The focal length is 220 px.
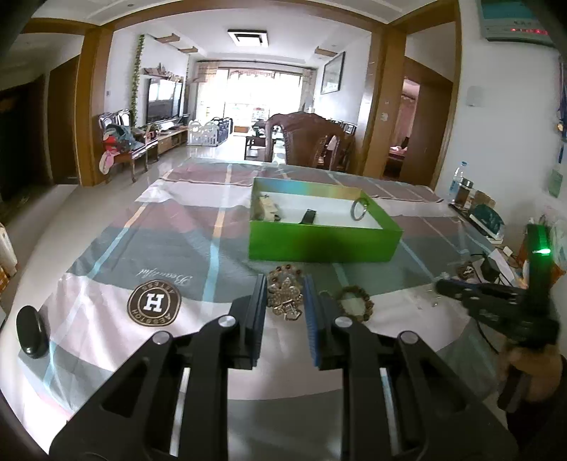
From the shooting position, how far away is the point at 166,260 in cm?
31.5

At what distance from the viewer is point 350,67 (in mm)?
2797

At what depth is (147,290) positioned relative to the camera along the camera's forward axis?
253mm

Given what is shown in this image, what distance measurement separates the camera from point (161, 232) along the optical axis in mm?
374

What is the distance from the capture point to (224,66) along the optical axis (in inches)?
182.60

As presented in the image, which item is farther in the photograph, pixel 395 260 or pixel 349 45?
pixel 349 45

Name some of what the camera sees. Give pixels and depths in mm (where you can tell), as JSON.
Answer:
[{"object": "wooden chair", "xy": [308, 142], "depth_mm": 1145}, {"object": "green box", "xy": [319, 242], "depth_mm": 346}, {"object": "gold flower brooch", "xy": [285, 297]}, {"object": "ring", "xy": [358, 209]}]

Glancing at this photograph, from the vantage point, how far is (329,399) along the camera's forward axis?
0.17 meters

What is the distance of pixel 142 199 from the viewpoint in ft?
1.55

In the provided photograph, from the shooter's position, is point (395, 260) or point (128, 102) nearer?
point (395, 260)

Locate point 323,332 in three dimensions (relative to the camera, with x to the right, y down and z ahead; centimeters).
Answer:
(1.5, 4.1, 7.4)

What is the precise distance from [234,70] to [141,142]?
367.5 cm

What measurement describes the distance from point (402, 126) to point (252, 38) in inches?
170.63

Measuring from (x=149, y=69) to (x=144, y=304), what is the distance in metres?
4.49

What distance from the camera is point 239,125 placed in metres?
5.47

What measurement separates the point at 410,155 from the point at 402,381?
12.519 feet

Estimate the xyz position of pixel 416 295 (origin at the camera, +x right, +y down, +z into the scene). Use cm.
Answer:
(23.2, 12.4, 31.8)

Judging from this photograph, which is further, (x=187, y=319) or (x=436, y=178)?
(x=436, y=178)
